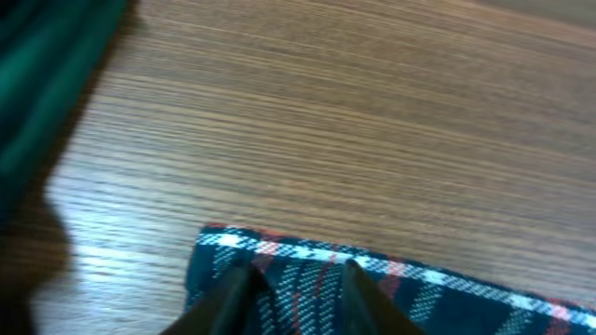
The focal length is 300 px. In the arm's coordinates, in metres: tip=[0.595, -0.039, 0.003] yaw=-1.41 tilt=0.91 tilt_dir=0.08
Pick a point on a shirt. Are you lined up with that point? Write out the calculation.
Shirt: at (419, 283)
Spot straight below the gripper: (293, 278)
Gap right in the picture ≈ 0.044 m
Gap up in the picture ≈ -0.001 m
Picture right, in the arm's axes = (cos(yaw), sin(yaw)) = (cos(-1.41), sin(-1.41)) = (0.160, -0.987)
Picture up, in the arm's axes = (-sin(yaw), cos(yaw)) = (0.987, 0.160)
Move = gap right · picture right + gap up · picture up = 0.044 · (0.160, -0.987) + (-0.001) · (0.987, 0.160) = (0.006, -0.044) m
Target = tip + move = (0.595, -0.039) + (0.006, -0.044) = (0.601, -0.083) m
Distance to move = √(0.006² + (-0.044)²) = 0.044 m
Lined up (within 0.02 m)? 0.044 ≥ 0.02, so no
